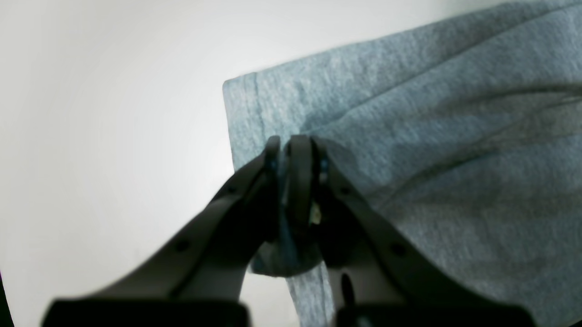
Taking 15 centimetres as the threshold, is the point at (22, 198) beyond it from the camera? Return a boolean. Answer: True
Work out how far the point at (103, 221) is from the camera's viewpoint. No need to be exact. Write numbers in words. Answer: Twenty-one centimetres.
Would the point at (107, 276) be more than 10 centimetres from the camera in this shot? Return a boolean. Answer: True
Tell me if the point at (165, 33) is beyond 20 centimetres from the camera. Return a boolean. Answer: False
